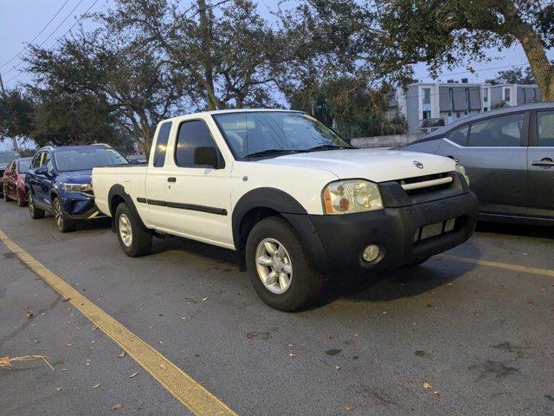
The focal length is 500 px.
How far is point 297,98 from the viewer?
19.3 m

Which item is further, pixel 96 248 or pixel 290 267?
pixel 96 248

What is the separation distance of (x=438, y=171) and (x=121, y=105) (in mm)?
22933

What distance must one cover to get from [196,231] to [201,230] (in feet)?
0.47

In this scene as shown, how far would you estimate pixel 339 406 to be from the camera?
2.85 m

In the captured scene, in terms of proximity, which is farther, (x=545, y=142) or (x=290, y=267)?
(x=545, y=142)

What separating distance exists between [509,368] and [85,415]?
2596mm

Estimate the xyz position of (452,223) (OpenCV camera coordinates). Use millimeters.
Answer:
(1500, 130, 4301)

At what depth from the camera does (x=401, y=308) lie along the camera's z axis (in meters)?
4.26

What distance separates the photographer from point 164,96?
2395 centimetres

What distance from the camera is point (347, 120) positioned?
17.4 metres

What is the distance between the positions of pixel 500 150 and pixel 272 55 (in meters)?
12.6

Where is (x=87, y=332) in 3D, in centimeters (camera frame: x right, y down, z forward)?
(-159, 104, 423)

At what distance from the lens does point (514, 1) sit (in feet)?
36.7

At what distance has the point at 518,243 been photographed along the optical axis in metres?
6.22

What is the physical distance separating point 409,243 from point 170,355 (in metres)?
1.97

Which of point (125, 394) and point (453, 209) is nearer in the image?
point (125, 394)

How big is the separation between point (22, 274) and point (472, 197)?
5514 millimetres

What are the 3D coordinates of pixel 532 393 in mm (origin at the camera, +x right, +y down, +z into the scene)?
(1448, 1051, 2846)

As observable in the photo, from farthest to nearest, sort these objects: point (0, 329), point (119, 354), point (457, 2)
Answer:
point (457, 2), point (0, 329), point (119, 354)

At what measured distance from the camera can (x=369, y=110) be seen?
16406 millimetres

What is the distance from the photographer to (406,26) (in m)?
12.2

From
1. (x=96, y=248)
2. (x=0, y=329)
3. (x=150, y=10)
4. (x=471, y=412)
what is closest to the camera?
(x=471, y=412)
